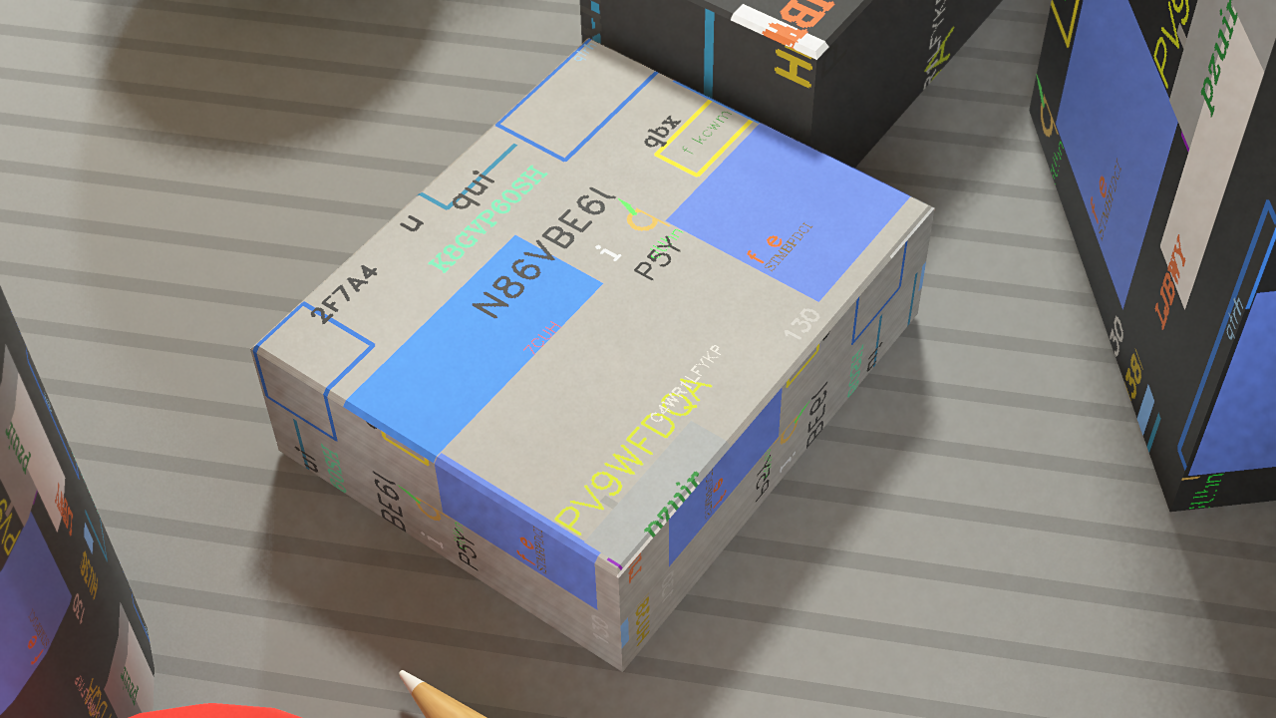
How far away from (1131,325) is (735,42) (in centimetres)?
7.9

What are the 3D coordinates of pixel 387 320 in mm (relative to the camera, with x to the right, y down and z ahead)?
(-38, -6, 285)

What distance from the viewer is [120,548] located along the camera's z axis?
11.54 inches

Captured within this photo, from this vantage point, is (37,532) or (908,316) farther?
(908,316)

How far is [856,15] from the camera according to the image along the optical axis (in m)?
0.307

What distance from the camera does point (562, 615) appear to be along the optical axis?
0.277 metres

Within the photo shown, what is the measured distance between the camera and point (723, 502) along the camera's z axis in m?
0.279

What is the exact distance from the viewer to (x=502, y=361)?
11.01 inches

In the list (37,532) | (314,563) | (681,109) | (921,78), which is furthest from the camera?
(921,78)

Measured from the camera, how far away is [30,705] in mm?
228

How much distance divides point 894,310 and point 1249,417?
0.059m

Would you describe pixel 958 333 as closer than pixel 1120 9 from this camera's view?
No

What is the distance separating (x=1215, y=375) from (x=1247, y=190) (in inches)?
1.21

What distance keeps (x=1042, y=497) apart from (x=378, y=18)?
161 millimetres

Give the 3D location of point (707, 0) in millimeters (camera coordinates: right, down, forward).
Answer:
(11, -59, 309)

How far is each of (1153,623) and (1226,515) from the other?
24 millimetres

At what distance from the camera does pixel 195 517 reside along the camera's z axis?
0.973 feet

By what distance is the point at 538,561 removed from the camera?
0.270 metres

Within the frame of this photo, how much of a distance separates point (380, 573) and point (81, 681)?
0.195 ft

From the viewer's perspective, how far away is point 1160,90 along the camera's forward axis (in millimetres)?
279

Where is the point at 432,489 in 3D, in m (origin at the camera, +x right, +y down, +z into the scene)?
(-0.030, 0.019, 0.276)

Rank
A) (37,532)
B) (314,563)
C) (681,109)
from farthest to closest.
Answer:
1. (681,109)
2. (314,563)
3. (37,532)

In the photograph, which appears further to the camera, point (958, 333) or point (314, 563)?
point (958, 333)
